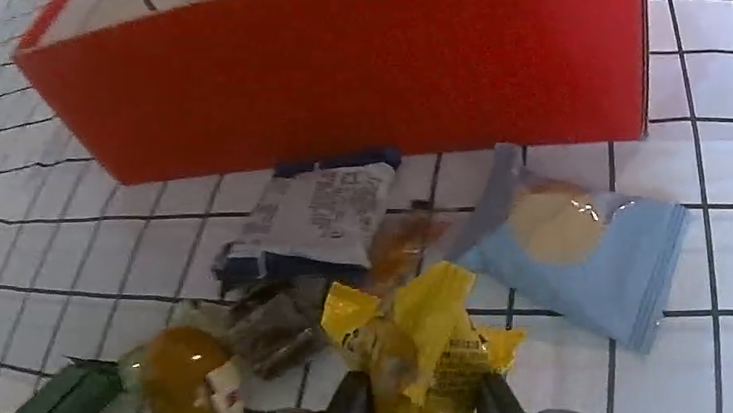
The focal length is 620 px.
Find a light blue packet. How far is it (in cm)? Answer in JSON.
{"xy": [593, 255], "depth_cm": 22.2}
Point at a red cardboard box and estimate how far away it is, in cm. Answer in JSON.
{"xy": [514, 41], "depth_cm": 21.4}
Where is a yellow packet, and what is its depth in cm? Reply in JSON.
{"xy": [421, 353], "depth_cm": 12.6}
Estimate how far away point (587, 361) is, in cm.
21.2
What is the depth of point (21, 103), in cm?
43.1
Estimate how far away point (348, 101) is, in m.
0.25
